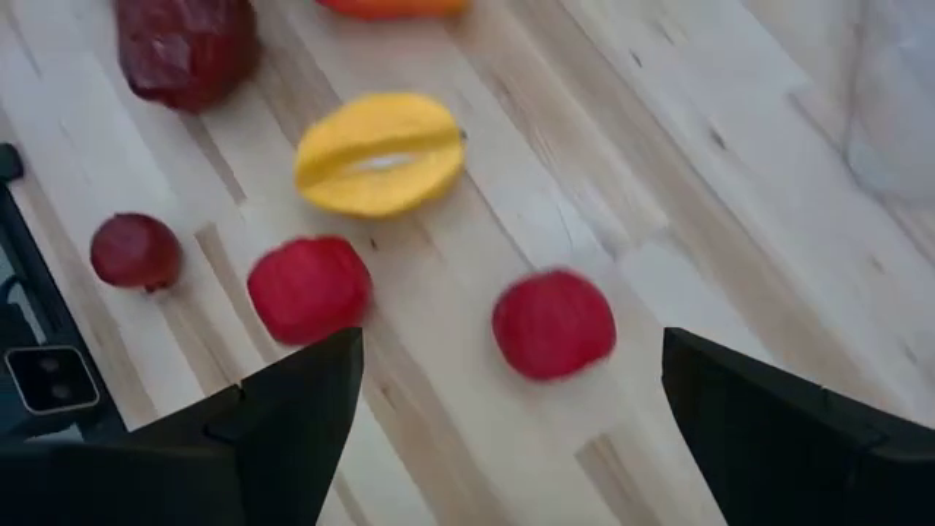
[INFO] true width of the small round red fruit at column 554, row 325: 5.9 cm
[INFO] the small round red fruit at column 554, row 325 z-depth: 23.7 cm
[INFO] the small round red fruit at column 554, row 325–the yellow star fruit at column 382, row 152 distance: 13.5 cm
